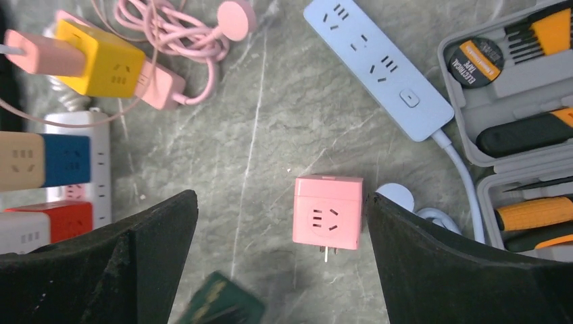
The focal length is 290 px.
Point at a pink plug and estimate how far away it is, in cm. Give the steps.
Pixel: (327, 222)
Endpoints: (293, 217), (361, 220)
Size in pixels = √((361 − 293)² + (220 − 217)²) = 68 px
Physical size ≈ 5.9 cm
Distance from the camera = focal length × physical size / size in pixels = 290 × 5.9 / 68 = 25.2 cm
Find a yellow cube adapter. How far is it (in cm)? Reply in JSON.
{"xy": [114, 57], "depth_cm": 30.4}
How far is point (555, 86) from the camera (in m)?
0.249
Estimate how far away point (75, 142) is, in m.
0.340
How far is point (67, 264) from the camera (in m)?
0.063
